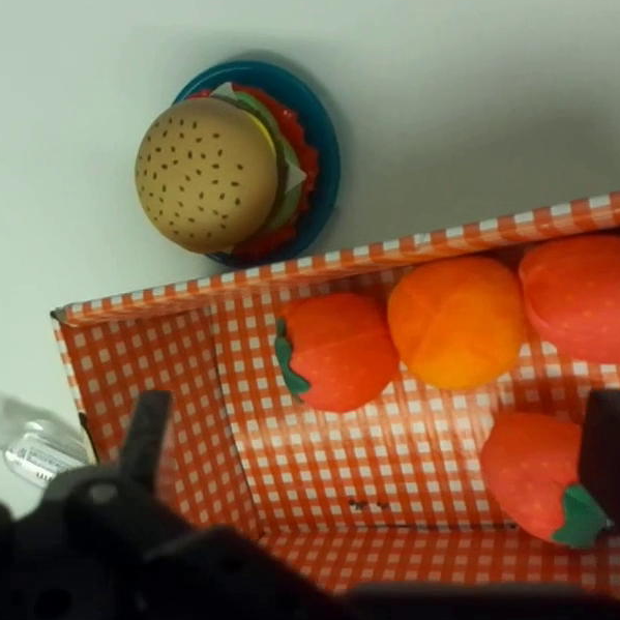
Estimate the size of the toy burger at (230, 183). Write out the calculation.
Real size ≈ 9.5 cm
Edge pixels: (185, 248), (302, 83)
Apparent size = sqrt((302 - 185)^2 + (248 - 83)^2) = 202 px
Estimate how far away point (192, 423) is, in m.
0.385
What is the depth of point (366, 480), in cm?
38.6
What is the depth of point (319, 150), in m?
0.355
